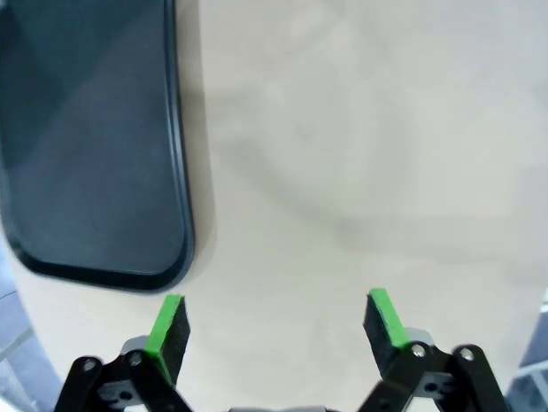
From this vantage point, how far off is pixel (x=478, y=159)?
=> 0.182 meters
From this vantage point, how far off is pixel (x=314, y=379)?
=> 0.256 meters
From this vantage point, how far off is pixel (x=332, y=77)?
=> 0.189 meters
